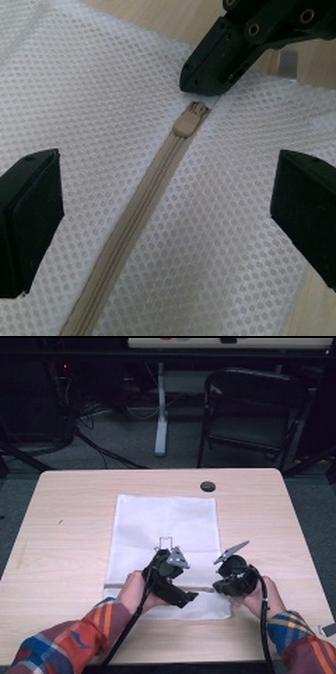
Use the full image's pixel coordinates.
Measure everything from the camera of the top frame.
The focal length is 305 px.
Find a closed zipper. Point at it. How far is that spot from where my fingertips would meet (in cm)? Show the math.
Where the fingertips would meet: pixel (174, 188), depth ≈ 11.4 cm
Closed zipper: pixel (132, 224), depth ≈ 14.7 cm
Forward = object depth − fingertip depth = 14.7 − 11.4 = 3.3 cm
Right of the fingertips ≈ -1.7 cm
Down from the fingertips ≈ 2.0 cm
Total distance = √(forward² + right² + down²) = √(3.3² + (-1.7)² + 2.0²) = 4.2 cm
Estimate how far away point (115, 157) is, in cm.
15.9
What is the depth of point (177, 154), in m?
0.162
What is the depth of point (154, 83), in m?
0.178
